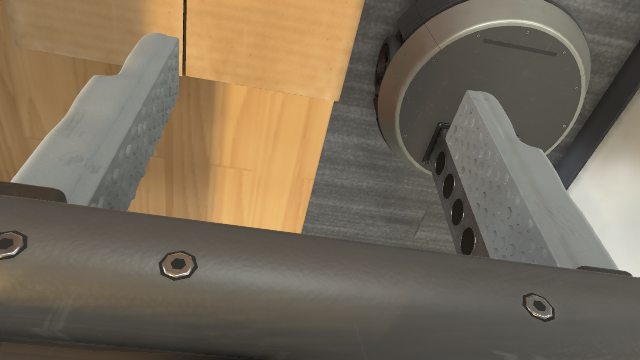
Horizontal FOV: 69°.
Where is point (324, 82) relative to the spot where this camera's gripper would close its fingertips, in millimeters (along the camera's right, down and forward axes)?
(2, -39, 171)

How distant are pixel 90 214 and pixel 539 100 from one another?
1277 millimetres

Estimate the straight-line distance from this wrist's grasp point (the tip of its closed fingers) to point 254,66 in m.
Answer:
0.176

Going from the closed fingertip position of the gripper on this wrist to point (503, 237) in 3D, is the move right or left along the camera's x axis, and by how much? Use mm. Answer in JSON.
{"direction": "right", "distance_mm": 45}

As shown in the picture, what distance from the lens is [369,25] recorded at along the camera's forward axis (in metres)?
1.309

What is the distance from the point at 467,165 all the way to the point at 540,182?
0.029 m

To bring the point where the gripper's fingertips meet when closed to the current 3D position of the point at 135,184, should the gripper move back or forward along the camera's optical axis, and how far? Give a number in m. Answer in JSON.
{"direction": "back", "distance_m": 0.038}

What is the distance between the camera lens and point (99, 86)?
0.109 m

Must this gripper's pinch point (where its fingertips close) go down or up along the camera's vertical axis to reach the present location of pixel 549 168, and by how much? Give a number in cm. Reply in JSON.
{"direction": "down", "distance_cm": 2.6}

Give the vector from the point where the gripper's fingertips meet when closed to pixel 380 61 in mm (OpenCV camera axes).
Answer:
(175, -315, 1196)

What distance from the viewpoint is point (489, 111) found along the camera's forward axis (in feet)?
0.458

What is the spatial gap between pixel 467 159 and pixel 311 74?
195 mm

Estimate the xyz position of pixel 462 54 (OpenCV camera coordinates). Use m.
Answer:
(0.337, -0.296, 1.096)

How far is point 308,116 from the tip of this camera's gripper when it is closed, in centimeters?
30.0

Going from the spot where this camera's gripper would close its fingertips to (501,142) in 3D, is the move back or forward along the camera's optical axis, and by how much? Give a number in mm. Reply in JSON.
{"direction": "back", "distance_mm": 23}

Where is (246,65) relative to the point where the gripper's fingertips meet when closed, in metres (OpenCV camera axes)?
(-0.050, -0.049, 0.162)

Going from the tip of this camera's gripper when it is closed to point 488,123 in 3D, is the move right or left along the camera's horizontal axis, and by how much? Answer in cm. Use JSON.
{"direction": "right", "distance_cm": 4.8}

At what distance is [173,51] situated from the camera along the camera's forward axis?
132 mm

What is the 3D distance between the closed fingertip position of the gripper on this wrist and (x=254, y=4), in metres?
0.163

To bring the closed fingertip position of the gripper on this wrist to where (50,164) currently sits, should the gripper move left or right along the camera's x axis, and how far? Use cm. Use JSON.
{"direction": "left", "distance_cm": 5.1}
